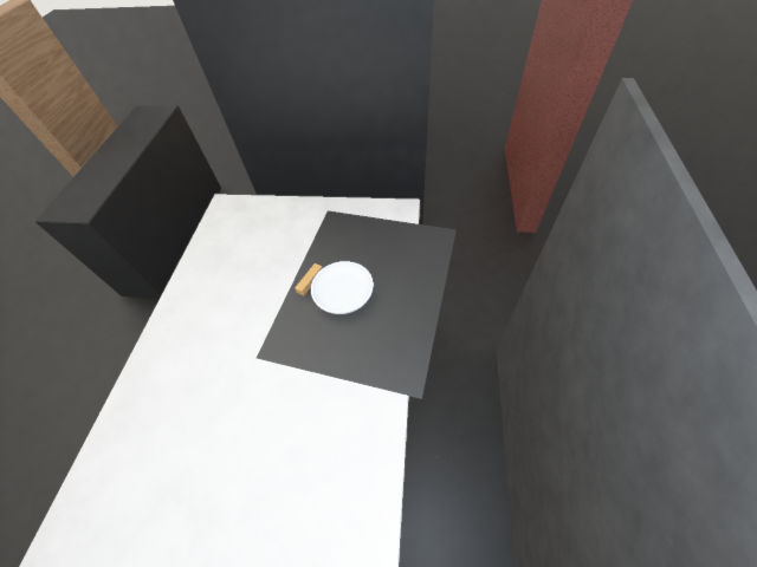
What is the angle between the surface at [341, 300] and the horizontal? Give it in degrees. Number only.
0
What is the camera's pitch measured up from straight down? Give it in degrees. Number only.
35
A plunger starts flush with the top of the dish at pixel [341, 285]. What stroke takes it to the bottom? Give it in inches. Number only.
0.8
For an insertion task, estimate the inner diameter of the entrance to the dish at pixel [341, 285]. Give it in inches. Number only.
4.9
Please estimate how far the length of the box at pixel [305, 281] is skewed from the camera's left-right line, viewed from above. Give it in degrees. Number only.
61
